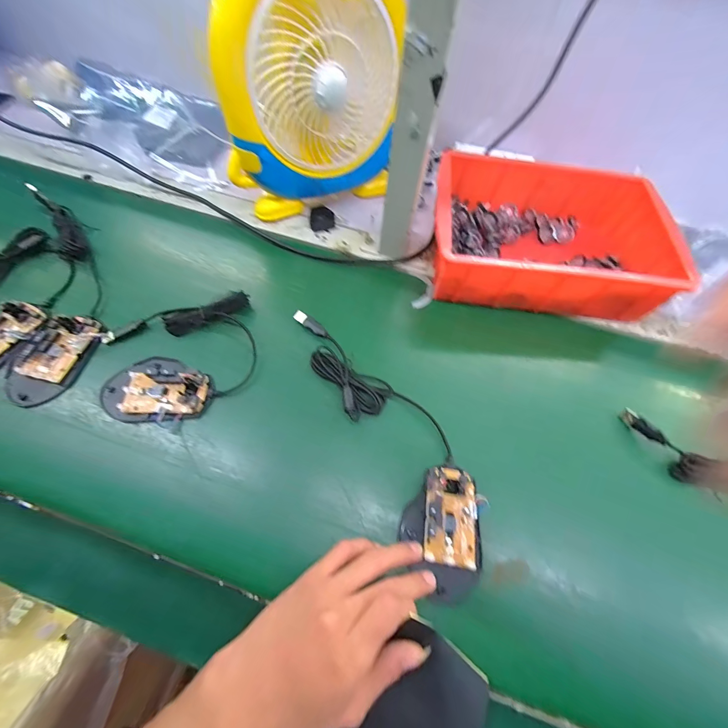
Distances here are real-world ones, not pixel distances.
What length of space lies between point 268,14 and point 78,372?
417mm

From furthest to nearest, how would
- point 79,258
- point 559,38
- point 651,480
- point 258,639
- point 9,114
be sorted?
point 9,114, point 79,258, point 559,38, point 651,480, point 258,639

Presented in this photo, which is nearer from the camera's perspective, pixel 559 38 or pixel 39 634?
pixel 559 38

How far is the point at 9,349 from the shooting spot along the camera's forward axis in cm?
35.5

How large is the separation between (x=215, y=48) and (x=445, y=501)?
503 millimetres

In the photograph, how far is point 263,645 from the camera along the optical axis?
8.73 inches

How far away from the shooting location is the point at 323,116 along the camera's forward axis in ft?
1.325

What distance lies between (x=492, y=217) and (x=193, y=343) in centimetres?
43.7

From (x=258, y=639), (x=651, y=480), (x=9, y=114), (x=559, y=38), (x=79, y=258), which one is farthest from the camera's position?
(x=9, y=114)

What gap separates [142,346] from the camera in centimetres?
36.6

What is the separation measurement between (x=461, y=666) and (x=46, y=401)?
1.494 ft

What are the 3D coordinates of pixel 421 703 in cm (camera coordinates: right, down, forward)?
(4.3, 25.3, 23.9)

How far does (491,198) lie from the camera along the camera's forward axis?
0.474m

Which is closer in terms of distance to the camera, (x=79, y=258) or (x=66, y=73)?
(x=79, y=258)

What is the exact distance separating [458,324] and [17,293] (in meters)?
0.610

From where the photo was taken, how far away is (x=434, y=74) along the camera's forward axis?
0.892 ft

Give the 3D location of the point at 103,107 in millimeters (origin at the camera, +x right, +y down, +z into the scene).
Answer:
(-460, -452, 565)

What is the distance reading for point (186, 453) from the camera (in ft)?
1.045

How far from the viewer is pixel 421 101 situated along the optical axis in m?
0.290

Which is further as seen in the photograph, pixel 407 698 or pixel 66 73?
pixel 66 73

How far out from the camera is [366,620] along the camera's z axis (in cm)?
20.9

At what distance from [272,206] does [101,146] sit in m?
0.270

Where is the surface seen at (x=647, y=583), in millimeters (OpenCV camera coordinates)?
(258, 200, 291)
